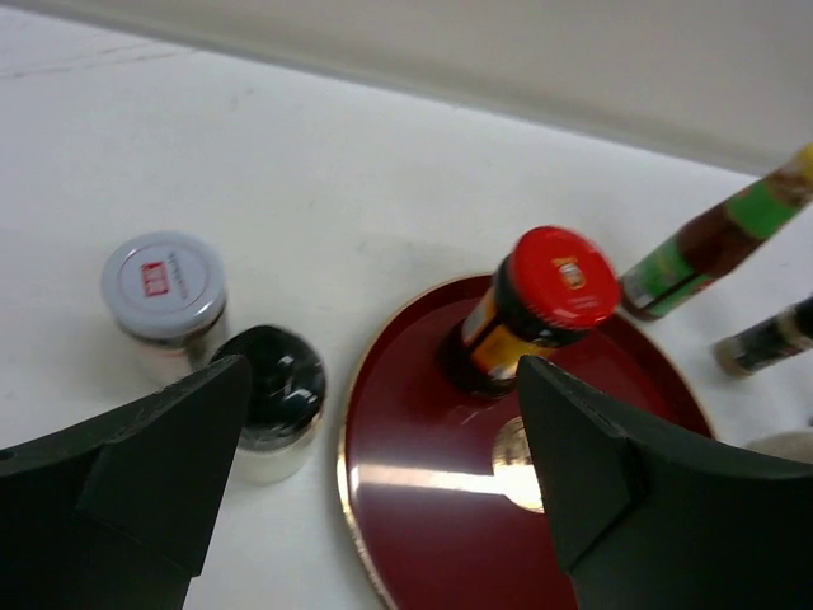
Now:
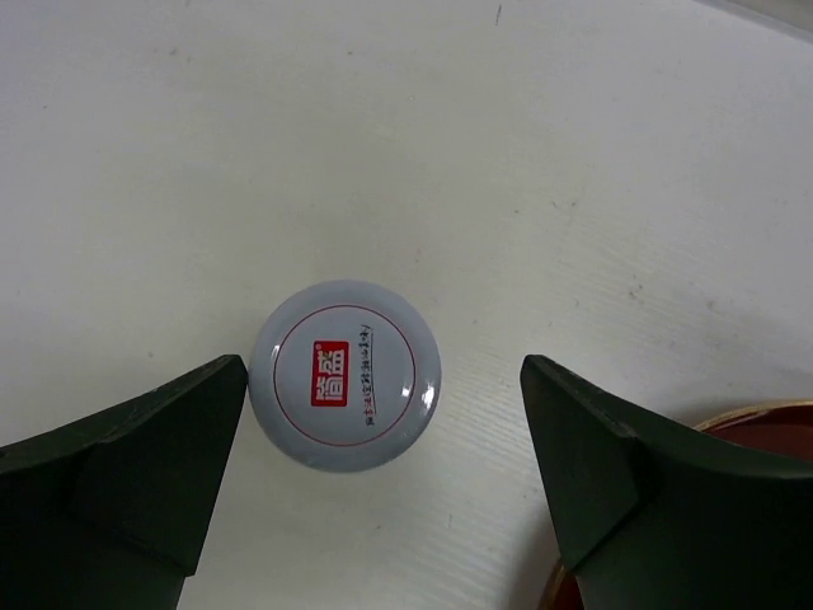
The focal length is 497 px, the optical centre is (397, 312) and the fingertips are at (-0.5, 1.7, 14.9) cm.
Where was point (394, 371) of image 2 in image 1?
[194, 273]
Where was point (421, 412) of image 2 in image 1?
[214, 292]
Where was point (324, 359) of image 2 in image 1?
[149, 272]
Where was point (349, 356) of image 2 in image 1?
[165, 268]
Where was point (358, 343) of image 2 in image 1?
[168, 261]
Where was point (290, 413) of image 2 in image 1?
[133, 303]
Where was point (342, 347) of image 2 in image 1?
[159, 265]
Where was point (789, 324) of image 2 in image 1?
[457, 247]
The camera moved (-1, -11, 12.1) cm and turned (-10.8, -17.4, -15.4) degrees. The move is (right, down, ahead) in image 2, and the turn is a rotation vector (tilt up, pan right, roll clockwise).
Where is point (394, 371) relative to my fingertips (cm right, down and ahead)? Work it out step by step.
In image 1: (194, 273)
Lens distortion: small
Corrected for the turn = (194, 273) rotated by (10.8, 17.4, 15.4) degrees = (378, 151)
Disparity in y = 151 - 371 = -220 px
Pixels from centre = 151 - 312 = -161 px
Depth = (focal length · move down - pixels from centre · move ahead) / disparity = (497 · (-11) - (-161) · 12.1) / (-220) = (-5467 - (-1948.1)) / (-220) = -3518.9 / (-220) = 16.0 cm
Right of the camera = (x - centre x) · depth / focal length = (394 - 397) · 16.0 / 497 = -0.1 cm
Down from the camera = (y - centre y) · depth / focal length = (371 - 312) · 16.0 / 497 = 1.9 cm
Offset = (right, down, depth) - fingertips = (-0.1, 1.9, 16.0) - (-0.5, 1.7, 14.9) = (0.4, 0.2, 1.1) cm
Between the fingers? yes
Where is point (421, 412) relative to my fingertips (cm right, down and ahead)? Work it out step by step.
In image 1: (214, 292)
Lens distortion: small
Corrected for the turn = (214, 292) rotated by (10.8, 17.4, 15.4) degrees = (392, 173)
Disparity in y = 173 - 412 = -239 px
Pixels from centre = 173 - 312 = -139 px
Depth = (focal length · move down - pixels from centre · move ahead) / disparity = (497 · (-11) - (-139) · 12.1) / (-239) = (-5467 - (-1681.9)) / (-239) = -3785.1 / (-239) = 15.8 cm
Right of the camera = (x - centre x) · depth / focal length = (421 - 397) · 15.8 / 497 = 0.8 cm
Down from the camera = (y - centre y) · depth / focal length = (412 - 312) · 15.8 / 497 = 3.2 cm
Offset = (right, down, depth) - fingertips = (0.8, 3.2, 15.8) - (-0.5, 1.7, 14.9) = (1.3, 1.5, 0.9) cm
Between the fingers? maybe
